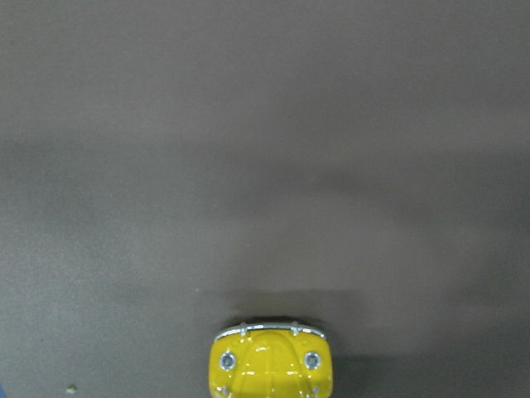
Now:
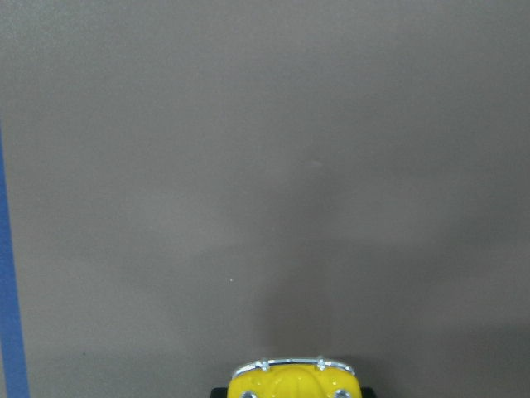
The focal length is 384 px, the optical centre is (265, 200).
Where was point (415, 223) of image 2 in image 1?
[409, 249]
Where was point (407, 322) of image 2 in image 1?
[378, 332]
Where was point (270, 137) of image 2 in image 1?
[247, 143]
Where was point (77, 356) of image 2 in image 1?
[34, 339]
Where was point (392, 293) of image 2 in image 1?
[367, 309]
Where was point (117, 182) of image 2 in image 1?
[49, 183]
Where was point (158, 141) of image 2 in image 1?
[98, 137]
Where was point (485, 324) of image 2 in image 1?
[456, 338]
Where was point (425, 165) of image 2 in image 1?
[438, 190]
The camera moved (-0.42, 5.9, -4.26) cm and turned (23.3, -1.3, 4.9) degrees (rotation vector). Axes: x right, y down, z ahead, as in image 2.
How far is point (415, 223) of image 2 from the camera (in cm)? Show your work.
Same point in image 1: (409, 249)
Lens distortion: small
With the camera's turn undone = (409, 249) rotated by (-23.3, 1.3, -4.9) degrees = (452, 412)
Disparity in y = 412 - 223 = 189 px
Pixels from centre = 412 - 200 = 212 px
Depth = (focal length · move down - pixels from centre · move ahead) / disparity = (384 · 5.9 - 212 · (-4.26)) / 189 = (2265.6 - (-903.12)) / 189 = 3168.72 / 189 = 16.8 cm
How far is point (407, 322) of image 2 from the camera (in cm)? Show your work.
Same point in image 1: (378, 332)
Lens distortion: small
With the camera's turn undone = (378, 332) rotated by (-23.3, 1.3, -4.9) degrees = (442, 536)
Disparity in y = 536 - 322 = 214 px
Pixels from centre = 536 - 200 = 336 px
Depth = (focal length · move down - pixels from centre · move ahead) / disparity = (384 · 5.9 - 336 · (-4.26)) / 214 = (2265.6 - (-1431.36)) / 214 = 3696.96 / 214 = 17.3 cm
